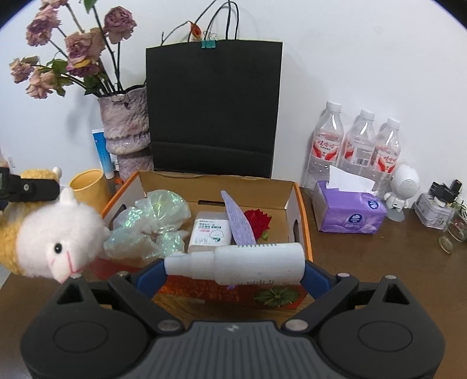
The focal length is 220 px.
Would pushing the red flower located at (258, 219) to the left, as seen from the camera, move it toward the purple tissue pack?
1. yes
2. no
2
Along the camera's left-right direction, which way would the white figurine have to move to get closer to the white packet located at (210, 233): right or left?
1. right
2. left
2
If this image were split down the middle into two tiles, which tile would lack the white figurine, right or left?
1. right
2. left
2
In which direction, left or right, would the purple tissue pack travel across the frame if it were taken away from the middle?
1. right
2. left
1
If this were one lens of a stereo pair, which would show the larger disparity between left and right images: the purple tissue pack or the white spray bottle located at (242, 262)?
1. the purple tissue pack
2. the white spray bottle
2
